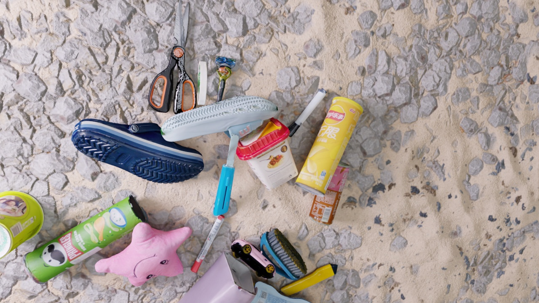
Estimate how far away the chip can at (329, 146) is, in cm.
84.1
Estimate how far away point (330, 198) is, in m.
0.865
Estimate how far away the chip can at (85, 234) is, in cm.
78.8
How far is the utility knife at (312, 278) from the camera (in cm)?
95.2
